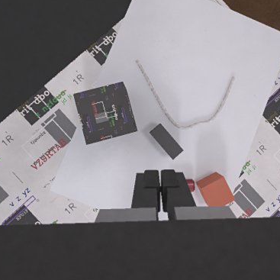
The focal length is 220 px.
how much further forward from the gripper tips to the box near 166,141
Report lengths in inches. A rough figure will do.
9

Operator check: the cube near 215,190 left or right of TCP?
right

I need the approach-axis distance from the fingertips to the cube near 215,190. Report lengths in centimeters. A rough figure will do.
23

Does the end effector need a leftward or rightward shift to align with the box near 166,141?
right

